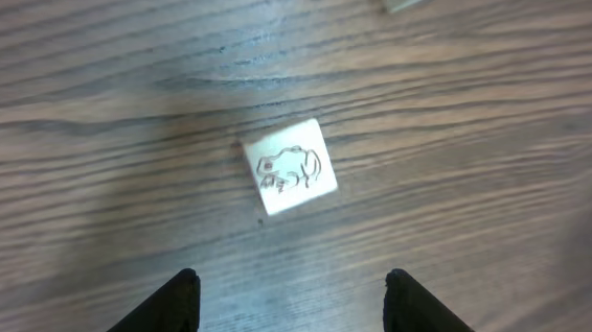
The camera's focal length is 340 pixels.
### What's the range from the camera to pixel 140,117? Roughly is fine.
14 centimeters

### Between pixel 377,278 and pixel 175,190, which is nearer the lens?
pixel 175,190

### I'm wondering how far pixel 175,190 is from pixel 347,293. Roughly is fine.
10 centimeters

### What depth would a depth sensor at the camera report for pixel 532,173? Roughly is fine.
20 centimeters

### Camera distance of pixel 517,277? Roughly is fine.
20 centimeters

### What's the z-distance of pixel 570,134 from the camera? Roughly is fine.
20 centimeters

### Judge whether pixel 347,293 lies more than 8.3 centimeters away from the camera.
yes

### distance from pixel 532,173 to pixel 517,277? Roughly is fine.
6 centimeters

